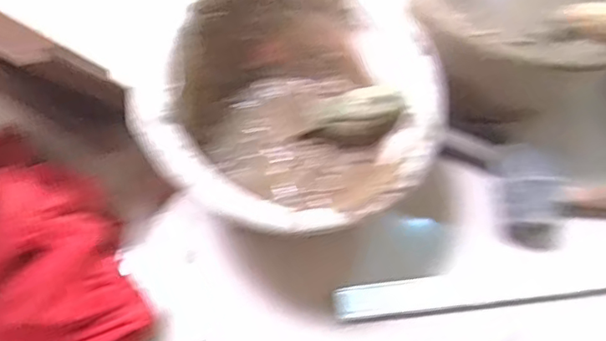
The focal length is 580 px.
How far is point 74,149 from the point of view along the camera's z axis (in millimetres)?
628

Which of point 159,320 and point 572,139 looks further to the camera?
point 572,139

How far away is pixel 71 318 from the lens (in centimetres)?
49.3

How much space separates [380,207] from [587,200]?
1.014ft

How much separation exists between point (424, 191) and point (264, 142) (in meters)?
0.181

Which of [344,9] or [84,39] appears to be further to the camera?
[84,39]

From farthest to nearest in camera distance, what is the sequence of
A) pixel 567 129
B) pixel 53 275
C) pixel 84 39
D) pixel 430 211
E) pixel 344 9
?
pixel 84 39
pixel 567 129
pixel 430 211
pixel 344 9
pixel 53 275

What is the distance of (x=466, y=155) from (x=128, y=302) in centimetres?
37.9

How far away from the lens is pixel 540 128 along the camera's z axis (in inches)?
27.28

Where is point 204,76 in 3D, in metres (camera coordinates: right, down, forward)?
(-0.102, -0.096, 0.586)

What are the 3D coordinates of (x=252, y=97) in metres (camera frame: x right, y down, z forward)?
(-0.057, -0.081, 0.638)

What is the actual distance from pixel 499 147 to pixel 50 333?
1.555 ft

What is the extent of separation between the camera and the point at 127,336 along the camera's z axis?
527mm

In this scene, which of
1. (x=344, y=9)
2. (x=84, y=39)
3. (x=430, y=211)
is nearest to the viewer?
(x=344, y=9)

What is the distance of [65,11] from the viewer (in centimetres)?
87.9

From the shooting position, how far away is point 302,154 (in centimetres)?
60.1

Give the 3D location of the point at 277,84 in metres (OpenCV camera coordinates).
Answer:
(-0.030, -0.093, 0.624)

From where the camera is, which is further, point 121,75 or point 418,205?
point 121,75

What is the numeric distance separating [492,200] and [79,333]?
420 millimetres

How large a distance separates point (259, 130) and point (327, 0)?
0.490 feet

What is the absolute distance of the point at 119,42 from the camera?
0.908m

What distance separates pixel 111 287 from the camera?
52.3 centimetres

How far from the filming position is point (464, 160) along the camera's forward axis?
25.24 inches
